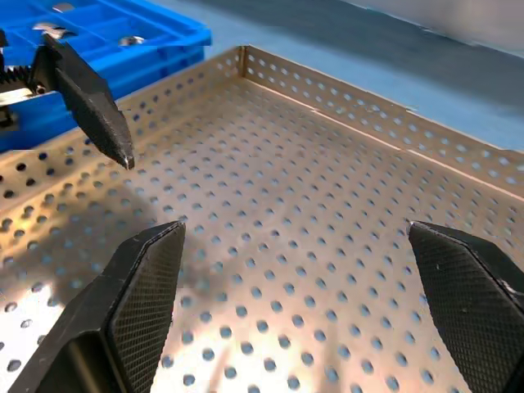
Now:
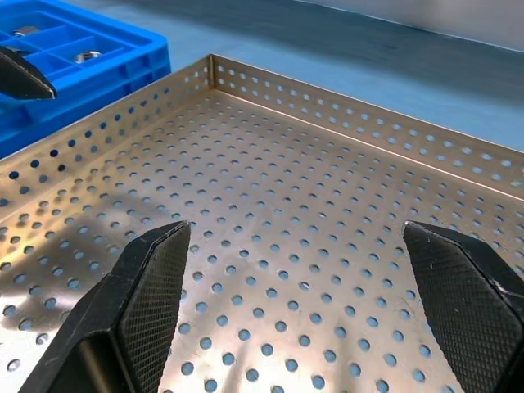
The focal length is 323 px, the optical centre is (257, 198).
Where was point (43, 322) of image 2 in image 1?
hidden
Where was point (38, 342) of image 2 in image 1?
hidden
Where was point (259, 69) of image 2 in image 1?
[288, 61]
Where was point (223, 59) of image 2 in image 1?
[255, 49]
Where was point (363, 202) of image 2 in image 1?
[383, 196]
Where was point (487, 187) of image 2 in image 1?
[502, 190]
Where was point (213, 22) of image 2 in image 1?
[240, 12]
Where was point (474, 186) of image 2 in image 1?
[489, 189]
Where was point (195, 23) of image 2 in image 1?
[223, 11]
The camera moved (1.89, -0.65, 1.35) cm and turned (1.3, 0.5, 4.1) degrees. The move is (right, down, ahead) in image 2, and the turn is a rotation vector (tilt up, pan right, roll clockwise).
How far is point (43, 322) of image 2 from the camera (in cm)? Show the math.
Same point in image 1: hidden, so can't triangulate
Depth ≈ 18.2 cm
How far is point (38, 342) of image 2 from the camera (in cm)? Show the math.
Same point in image 1: hidden, so can't triangulate
Depth ≈ 17.5 cm
